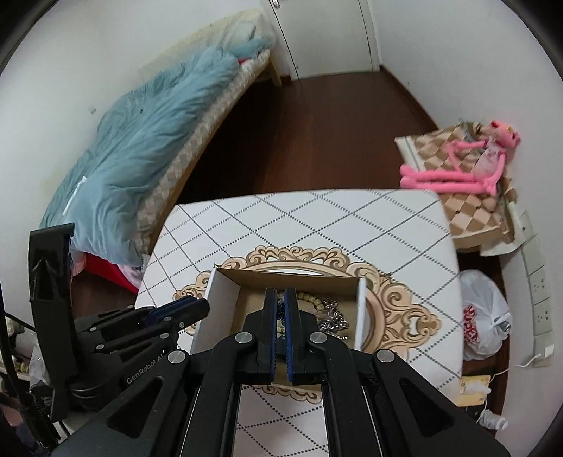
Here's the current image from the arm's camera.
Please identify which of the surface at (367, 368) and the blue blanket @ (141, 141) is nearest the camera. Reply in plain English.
The surface at (367, 368), by the look of it.
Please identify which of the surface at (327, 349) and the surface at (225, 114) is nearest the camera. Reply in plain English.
The surface at (327, 349), by the look of it.
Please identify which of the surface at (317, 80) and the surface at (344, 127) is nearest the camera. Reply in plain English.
The surface at (344, 127), by the look of it.
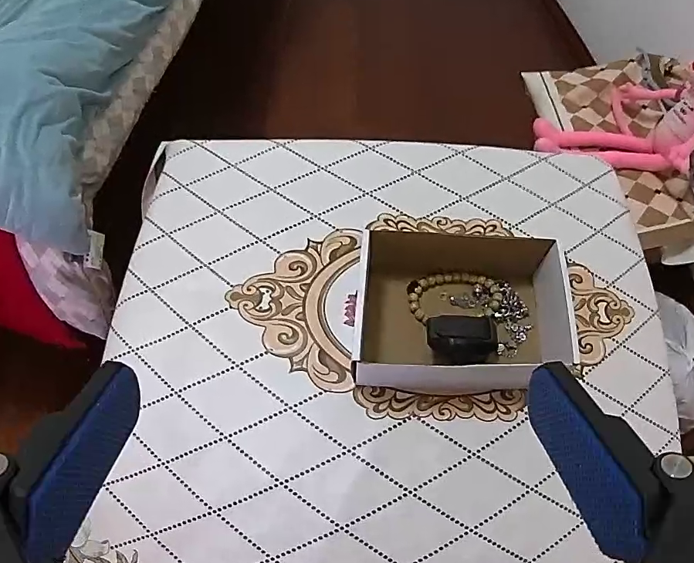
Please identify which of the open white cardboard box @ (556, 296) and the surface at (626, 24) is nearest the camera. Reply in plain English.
The open white cardboard box @ (556, 296), by the look of it.
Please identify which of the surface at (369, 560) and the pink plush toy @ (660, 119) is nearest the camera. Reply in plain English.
The surface at (369, 560), by the look of it.
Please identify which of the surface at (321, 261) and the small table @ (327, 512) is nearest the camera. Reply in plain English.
The small table @ (327, 512), by the look of it.
